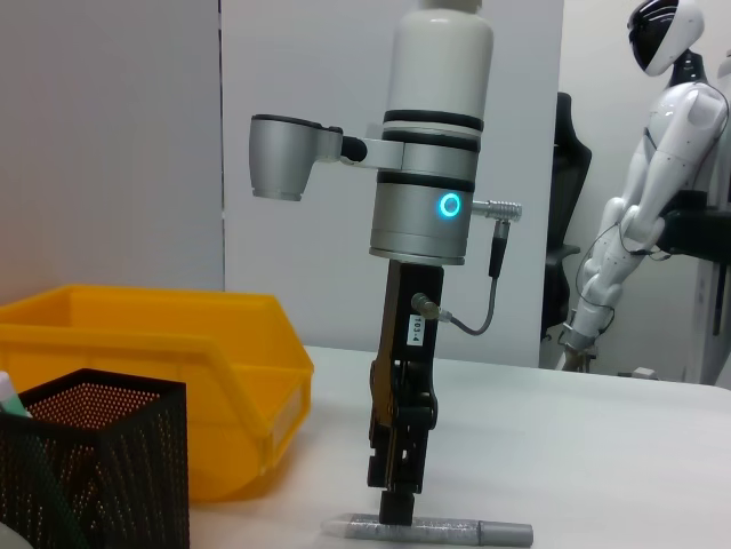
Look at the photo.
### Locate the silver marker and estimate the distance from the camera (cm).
<457, 532>, 43 cm

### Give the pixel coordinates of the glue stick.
No glue stick in view, so I can't say.

